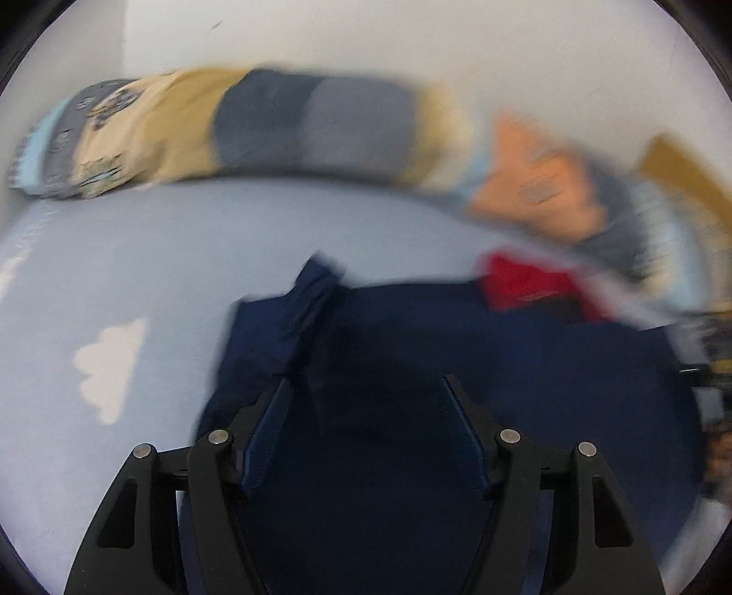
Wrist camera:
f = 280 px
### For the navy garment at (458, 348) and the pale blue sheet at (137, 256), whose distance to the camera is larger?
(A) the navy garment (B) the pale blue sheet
B

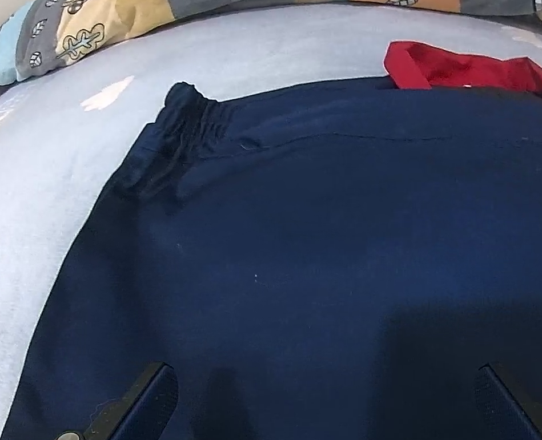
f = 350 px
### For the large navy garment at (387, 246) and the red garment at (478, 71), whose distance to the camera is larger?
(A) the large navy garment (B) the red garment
B

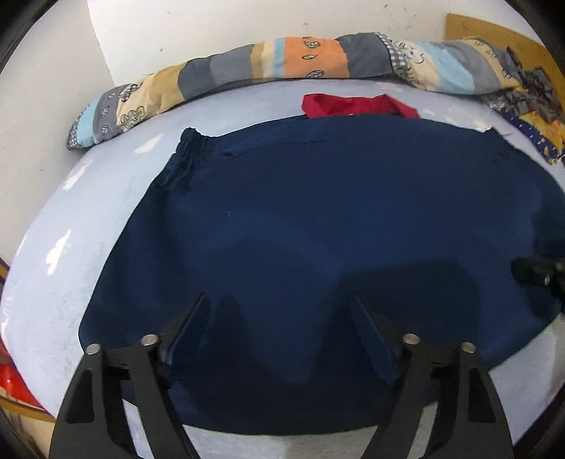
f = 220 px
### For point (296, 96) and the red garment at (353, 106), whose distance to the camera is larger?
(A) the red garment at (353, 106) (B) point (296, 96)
B

